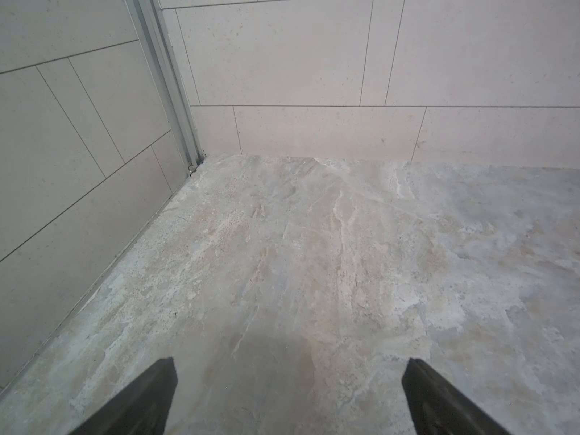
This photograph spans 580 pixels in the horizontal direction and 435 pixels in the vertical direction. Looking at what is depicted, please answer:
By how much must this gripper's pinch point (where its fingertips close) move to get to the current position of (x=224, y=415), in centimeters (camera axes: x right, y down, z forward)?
(-4.4, 7.4, 7.3)

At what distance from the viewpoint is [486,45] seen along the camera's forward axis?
12.86 inches

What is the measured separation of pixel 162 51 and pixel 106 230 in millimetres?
262

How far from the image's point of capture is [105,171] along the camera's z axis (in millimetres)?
325

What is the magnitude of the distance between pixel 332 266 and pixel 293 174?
0.181 metres

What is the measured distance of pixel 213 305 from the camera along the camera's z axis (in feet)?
0.750

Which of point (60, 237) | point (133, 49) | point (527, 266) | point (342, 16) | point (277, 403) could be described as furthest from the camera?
point (133, 49)

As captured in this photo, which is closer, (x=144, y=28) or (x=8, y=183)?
(x=8, y=183)

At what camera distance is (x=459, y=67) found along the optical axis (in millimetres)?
344

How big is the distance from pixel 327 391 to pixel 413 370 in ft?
0.367

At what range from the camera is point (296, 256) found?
26.8 centimetres

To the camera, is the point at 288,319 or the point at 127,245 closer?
the point at 288,319

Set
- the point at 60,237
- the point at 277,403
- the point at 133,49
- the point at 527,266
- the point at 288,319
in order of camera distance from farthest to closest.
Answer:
the point at 133,49 → the point at 60,237 → the point at 527,266 → the point at 288,319 → the point at 277,403

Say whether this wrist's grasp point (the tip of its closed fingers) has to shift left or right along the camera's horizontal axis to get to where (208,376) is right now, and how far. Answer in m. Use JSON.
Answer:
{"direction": "left", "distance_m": 0.062}

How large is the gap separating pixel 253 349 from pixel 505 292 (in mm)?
233

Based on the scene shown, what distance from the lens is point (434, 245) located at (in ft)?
0.880

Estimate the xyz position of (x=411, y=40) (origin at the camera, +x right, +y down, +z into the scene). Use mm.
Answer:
(161, -219, 337)

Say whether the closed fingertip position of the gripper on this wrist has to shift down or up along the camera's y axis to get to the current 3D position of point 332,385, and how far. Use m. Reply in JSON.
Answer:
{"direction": "down", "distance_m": 0.060}

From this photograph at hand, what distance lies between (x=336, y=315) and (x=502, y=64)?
0.380 m

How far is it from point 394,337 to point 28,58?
1.374ft

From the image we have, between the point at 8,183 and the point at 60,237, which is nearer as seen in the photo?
the point at 8,183

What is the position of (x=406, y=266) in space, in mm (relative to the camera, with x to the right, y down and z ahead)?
(120, 48, 250)

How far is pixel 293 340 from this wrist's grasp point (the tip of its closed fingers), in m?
0.117

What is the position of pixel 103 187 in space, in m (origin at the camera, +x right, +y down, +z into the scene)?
(-0.246, -0.036, 0.324)

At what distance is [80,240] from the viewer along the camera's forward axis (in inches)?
11.66

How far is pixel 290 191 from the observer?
0.356 metres

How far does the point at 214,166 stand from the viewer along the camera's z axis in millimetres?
422
